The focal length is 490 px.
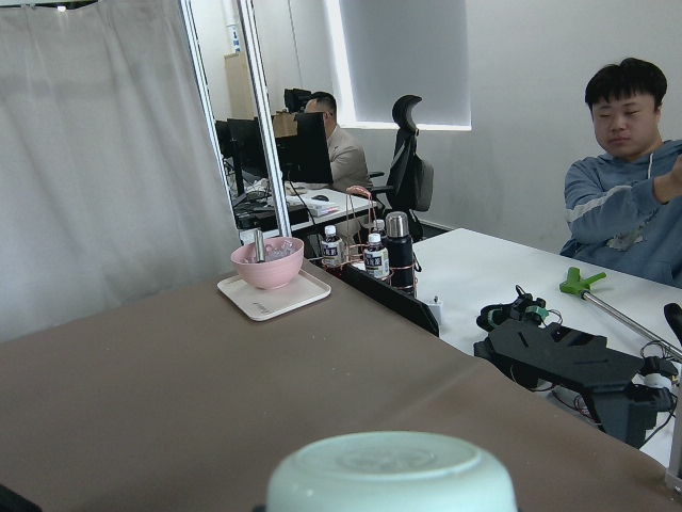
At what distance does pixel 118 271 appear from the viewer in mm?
1908

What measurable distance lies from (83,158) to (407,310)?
1.36m

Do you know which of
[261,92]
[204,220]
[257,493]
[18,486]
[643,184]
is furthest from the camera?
[204,220]

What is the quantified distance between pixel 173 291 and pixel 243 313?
0.31m

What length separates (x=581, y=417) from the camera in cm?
82.2

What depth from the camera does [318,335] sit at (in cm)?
105.0

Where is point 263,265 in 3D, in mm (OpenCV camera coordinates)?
(-196, 27, 1231)

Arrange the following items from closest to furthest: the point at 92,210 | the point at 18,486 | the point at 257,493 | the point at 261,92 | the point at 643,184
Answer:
1. the point at 257,493
2. the point at 18,486
3. the point at 643,184
4. the point at 261,92
5. the point at 92,210

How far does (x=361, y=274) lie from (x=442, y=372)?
40.3 cm

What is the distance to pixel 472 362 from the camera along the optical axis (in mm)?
873

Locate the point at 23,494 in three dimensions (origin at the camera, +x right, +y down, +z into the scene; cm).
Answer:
(-46.9, 35.4, 72.2)

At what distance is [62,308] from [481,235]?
1.57 meters

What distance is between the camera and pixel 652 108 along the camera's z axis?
131.8 cm

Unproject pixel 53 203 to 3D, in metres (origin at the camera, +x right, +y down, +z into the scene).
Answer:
(-1.030, -0.183, 1.756)

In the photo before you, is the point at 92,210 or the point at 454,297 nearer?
the point at 454,297

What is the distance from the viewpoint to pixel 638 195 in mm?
1217

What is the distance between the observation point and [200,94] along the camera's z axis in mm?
1896

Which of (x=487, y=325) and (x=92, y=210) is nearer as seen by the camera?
(x=487, y=325)

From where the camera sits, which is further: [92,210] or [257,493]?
[92,210]

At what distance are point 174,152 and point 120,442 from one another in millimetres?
1329

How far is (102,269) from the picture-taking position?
188.1 centimetres

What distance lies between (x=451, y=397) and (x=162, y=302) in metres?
0.86

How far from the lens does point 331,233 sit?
4.488 feet
